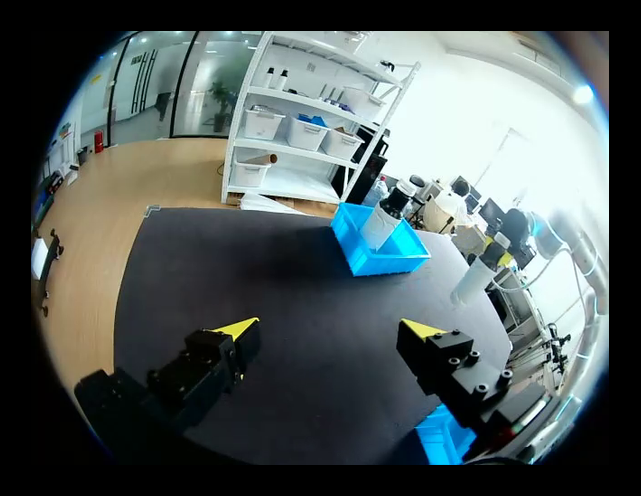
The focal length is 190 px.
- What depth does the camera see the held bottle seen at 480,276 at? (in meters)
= 0.31
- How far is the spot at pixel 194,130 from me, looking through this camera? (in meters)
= 1.94
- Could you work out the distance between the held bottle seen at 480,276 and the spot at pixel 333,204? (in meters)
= 1.80
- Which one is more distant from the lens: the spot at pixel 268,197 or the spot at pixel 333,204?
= spot at pixel 333,204
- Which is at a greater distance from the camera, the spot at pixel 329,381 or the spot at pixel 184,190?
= spot at pixel 184,190
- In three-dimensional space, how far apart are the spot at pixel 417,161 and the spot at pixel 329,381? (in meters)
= 2.71
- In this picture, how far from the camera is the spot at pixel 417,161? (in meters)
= 2.19
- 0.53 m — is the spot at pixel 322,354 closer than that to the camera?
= Yes
